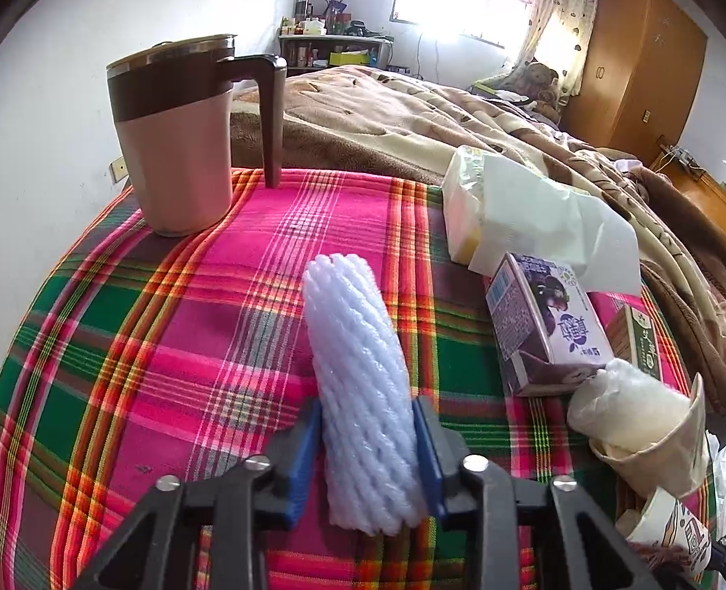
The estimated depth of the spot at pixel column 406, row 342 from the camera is 15cm.
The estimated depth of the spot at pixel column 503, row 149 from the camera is 58cm.
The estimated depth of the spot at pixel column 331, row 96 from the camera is 57cm.
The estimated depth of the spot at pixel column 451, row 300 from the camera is 17cm.
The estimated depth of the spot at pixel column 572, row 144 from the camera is 95cm.
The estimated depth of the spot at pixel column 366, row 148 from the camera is 39cm.
